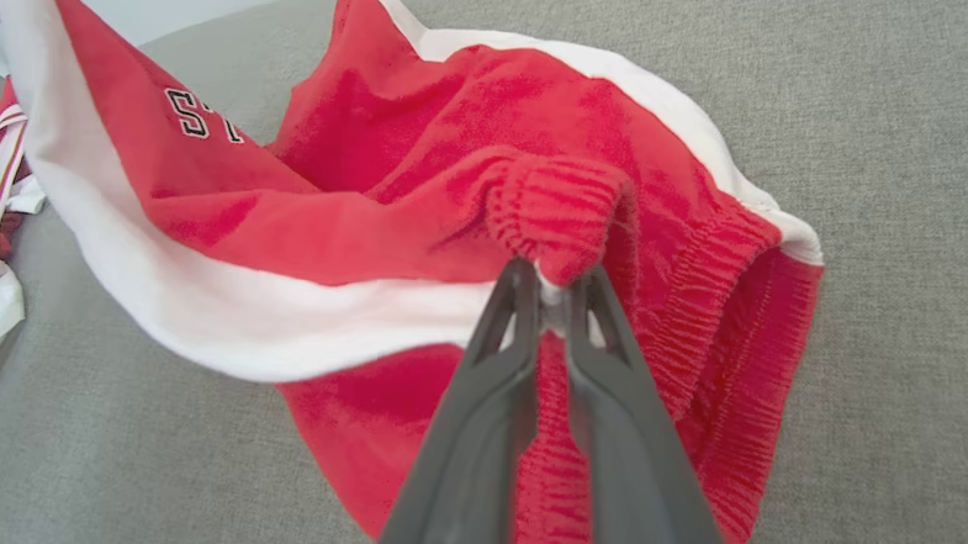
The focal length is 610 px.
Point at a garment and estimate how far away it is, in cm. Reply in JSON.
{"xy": [297, 255], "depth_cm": 14.4}
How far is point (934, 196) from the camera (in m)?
0.172
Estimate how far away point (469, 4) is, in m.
0.326
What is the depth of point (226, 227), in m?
0.161
